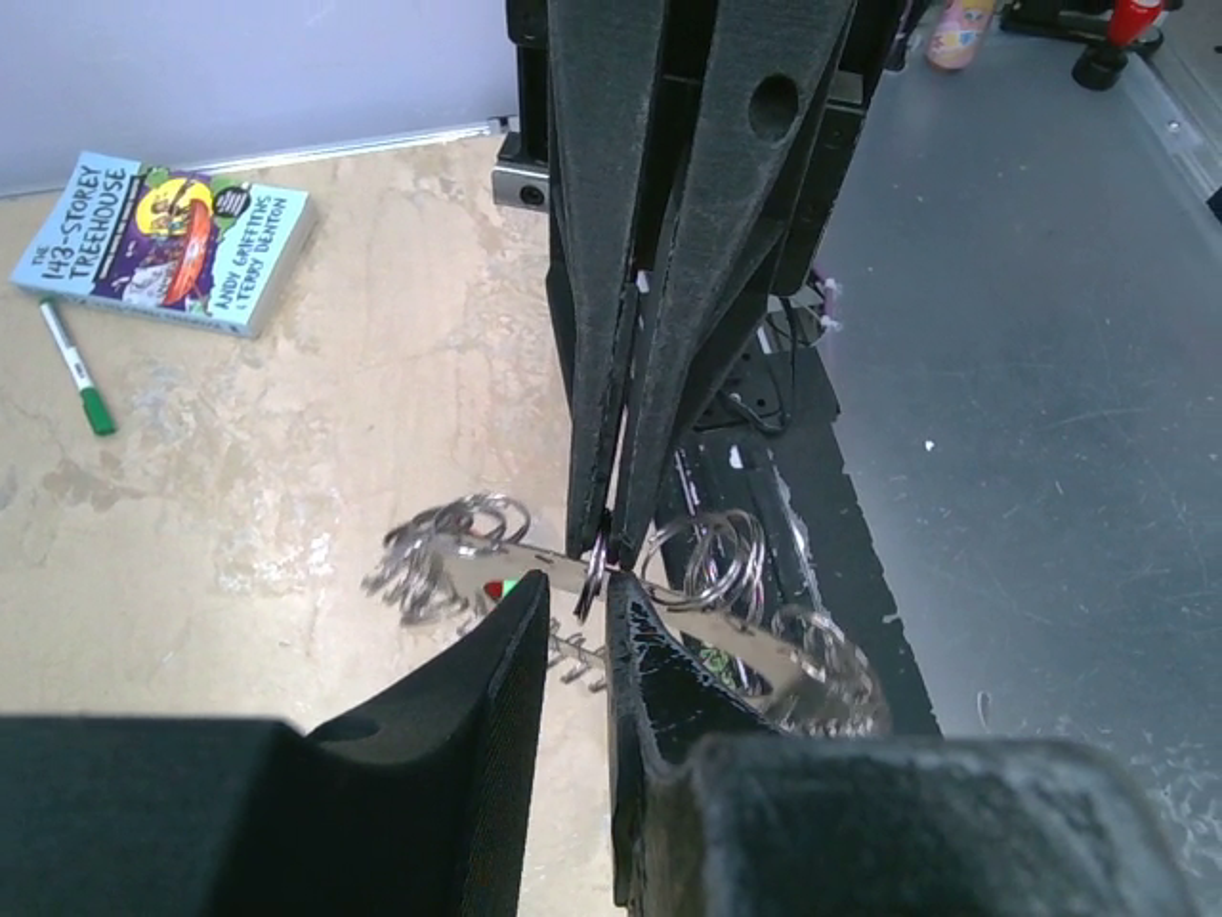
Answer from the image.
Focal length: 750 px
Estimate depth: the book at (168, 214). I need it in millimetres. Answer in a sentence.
The distance between the lens and the book at (168, 214) is 597mm.

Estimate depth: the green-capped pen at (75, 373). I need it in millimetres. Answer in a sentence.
The distance between the lens and the green-capped pen at (75, 373) is 547mm.

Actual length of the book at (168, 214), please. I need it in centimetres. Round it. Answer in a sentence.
The physical length of the book at (168, 214) comes to roughly 20cm.

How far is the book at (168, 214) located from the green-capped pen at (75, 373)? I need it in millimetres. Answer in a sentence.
The actual distance between the book at (168, 214) and the green-capped pen at (75, 373) is close to 149mm.

